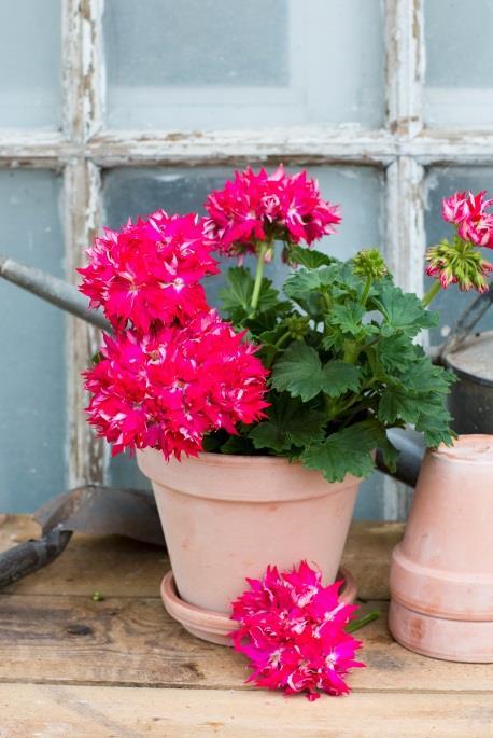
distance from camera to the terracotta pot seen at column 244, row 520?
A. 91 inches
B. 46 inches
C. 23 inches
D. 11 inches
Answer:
B
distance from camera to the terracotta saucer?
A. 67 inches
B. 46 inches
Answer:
B
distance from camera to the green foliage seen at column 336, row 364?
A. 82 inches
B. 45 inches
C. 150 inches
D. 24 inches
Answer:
B
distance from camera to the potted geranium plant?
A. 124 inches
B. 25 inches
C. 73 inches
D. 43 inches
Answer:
D
